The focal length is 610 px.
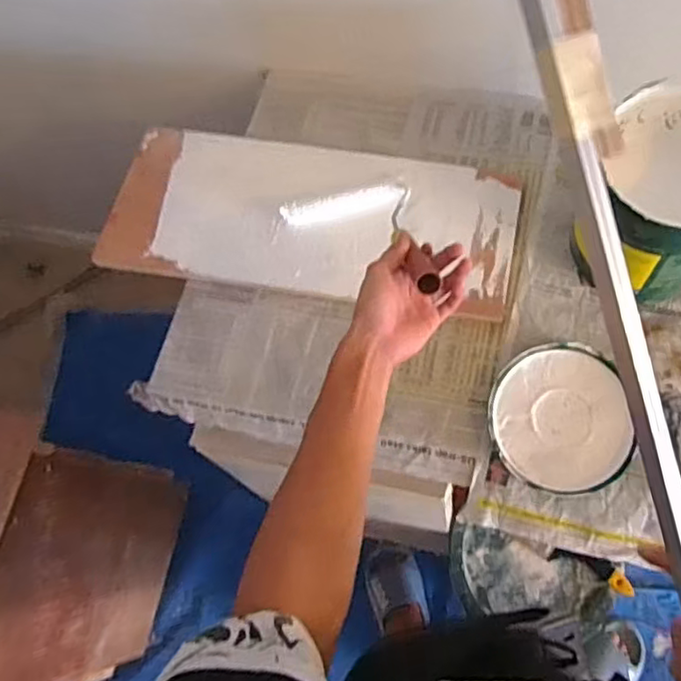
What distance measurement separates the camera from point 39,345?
184.8 cm

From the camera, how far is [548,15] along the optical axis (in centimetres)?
28.0

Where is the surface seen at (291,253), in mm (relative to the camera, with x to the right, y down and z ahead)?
(-57, -117, 823)

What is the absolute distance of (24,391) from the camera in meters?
1.81

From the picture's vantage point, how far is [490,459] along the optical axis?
0.70m

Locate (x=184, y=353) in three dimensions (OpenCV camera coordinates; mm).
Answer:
(-184, 12, 818)

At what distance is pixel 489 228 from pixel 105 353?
1.25 meters

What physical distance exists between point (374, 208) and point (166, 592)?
122.1cm

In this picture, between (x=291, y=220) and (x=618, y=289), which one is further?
(x=291, y=220)

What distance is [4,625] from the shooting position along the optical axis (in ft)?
3.65

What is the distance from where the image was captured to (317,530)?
1.567 ft

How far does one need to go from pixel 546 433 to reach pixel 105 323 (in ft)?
4.46

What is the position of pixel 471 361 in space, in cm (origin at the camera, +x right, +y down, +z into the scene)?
(16.6, 2.5, 74.1)

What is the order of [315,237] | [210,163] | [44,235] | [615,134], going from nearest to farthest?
[615,134] → [315,237] → [210,163] → [44,235]

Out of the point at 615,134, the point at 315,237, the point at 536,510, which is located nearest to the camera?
the point at 615,134

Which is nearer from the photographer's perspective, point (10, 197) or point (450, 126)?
point (450, 126)

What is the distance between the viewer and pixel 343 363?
1.782ft

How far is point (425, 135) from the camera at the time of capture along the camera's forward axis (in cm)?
86.0

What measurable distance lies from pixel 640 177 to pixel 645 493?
1.210 ft

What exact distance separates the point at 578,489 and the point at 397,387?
240mm

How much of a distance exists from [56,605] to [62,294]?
93.3 centimetres

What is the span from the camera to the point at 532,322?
73.5 cm
